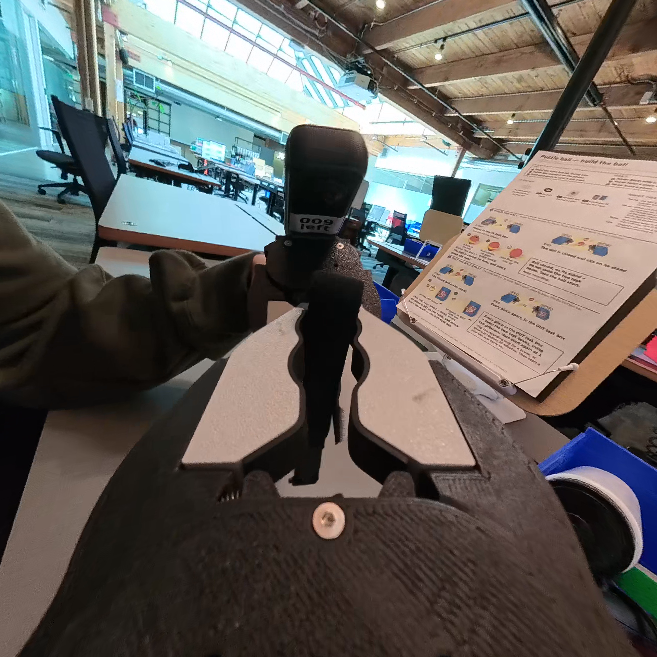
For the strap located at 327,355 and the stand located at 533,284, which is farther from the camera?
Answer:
stand
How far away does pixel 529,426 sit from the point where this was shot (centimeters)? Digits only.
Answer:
52.6
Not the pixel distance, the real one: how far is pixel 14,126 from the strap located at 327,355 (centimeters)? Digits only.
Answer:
649.9
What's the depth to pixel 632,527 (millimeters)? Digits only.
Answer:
210
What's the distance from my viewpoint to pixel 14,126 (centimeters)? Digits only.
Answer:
390.0
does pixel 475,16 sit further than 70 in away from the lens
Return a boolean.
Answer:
true
